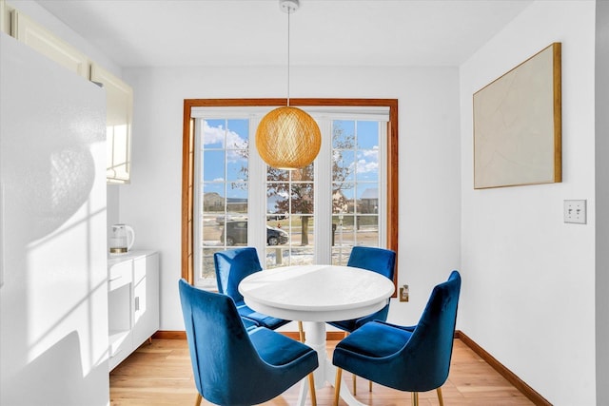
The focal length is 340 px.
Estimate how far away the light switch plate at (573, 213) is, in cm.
170.3
